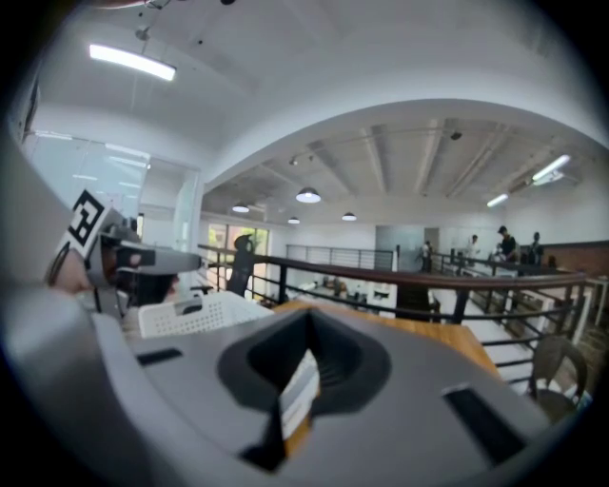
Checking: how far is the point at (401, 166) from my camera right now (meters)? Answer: 3.758 m
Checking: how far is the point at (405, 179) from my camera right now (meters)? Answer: 4.386 m
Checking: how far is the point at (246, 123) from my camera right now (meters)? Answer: 1.678 m
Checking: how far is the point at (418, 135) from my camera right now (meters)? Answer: 2.349 m
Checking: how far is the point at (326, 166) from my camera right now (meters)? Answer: 4.011 m
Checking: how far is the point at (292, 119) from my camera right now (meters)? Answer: 1.148 m
